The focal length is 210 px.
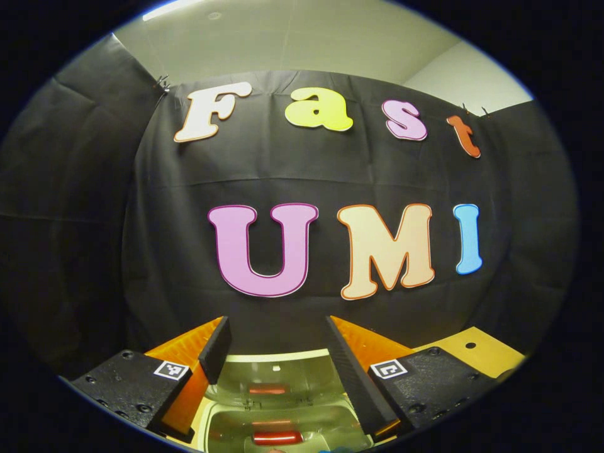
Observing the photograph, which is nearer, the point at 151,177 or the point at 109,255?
the point at 109,255

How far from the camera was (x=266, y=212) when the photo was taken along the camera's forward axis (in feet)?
1.76

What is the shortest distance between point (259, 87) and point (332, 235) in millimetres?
652

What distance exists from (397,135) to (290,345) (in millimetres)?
876

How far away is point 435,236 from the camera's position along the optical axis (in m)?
0.57

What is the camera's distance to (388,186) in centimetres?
57.1

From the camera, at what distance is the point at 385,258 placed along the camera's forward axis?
0.55 metres

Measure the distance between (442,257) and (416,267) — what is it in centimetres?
12.7

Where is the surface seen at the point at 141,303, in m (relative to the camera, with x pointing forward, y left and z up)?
(0.489, 0.556, -0.311)

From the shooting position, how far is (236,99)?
553 millimetres

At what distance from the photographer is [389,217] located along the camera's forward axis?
0.56 metres

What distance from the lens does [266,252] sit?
53.8 cm

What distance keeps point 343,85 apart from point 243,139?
482 mm

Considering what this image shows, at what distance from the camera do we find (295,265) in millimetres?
533

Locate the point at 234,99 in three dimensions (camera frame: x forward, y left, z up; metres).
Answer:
(0.551, 0.223, 0.515)

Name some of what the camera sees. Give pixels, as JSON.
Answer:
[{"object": "red pop can", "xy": [276, 436]}, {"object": "lid", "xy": [271, 369]}]

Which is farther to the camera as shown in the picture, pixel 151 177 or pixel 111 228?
pixel 151 177
